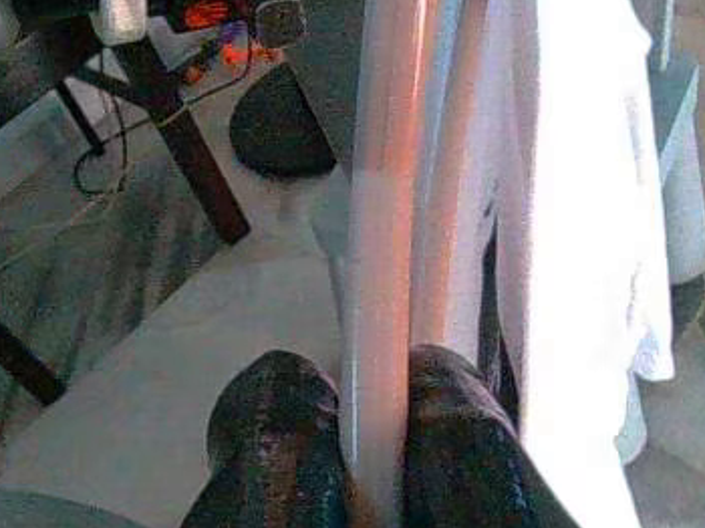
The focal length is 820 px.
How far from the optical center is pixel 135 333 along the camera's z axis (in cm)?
111.4

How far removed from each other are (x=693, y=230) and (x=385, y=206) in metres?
0.915

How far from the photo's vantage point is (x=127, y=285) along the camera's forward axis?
118.1 centimetres

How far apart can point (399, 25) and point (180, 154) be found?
1.029 metres

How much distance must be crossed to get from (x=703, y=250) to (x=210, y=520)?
967 millimetres

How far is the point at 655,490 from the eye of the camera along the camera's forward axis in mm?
821

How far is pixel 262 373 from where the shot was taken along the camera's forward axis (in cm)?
8.5

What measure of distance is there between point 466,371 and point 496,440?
0.014 metres

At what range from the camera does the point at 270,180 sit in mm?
1237

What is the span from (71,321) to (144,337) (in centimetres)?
14.0

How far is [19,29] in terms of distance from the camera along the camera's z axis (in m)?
0.227

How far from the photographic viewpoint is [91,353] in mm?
1112

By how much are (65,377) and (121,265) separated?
0.200 metres

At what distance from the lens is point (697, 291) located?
948 mm

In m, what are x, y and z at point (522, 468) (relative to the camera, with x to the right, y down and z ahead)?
(0.014, 0.018, 0.069)

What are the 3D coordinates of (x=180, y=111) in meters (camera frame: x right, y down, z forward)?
(-0.221, -0.192, 1.038)

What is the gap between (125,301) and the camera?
1.160m

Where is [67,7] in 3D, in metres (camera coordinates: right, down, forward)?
(-0.081, -0.073, 0.232)
